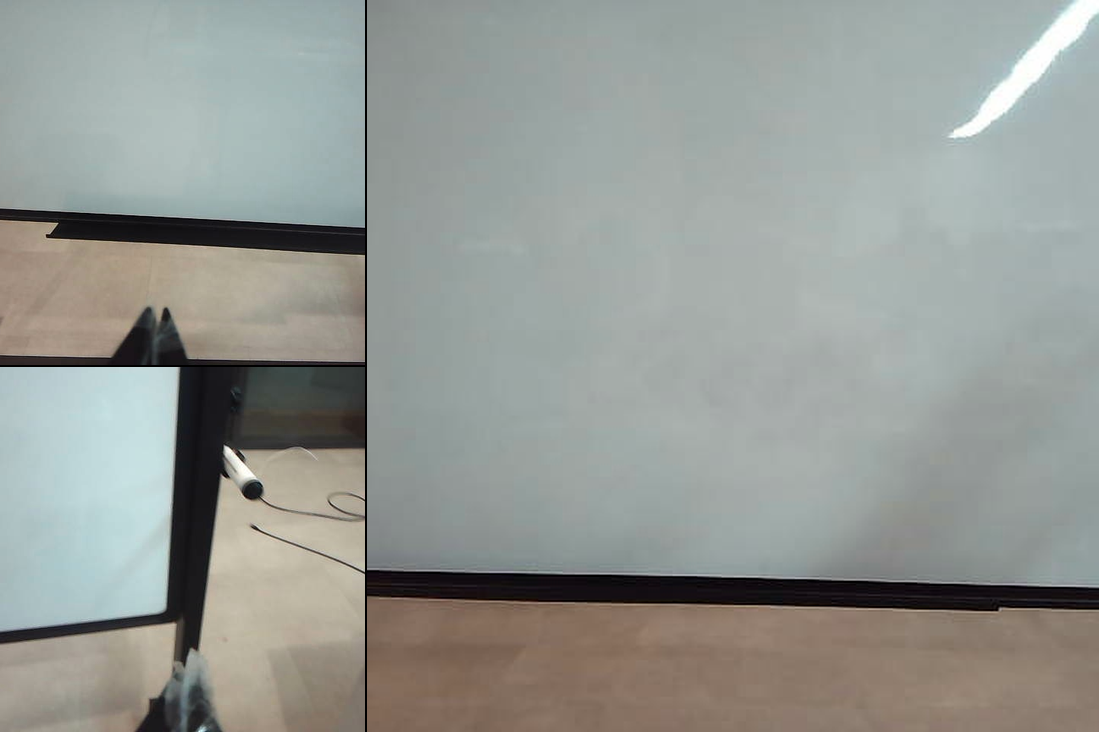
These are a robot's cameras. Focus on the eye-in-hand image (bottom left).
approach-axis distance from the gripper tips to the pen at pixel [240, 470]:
20.0 cm
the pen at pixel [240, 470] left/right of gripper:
right
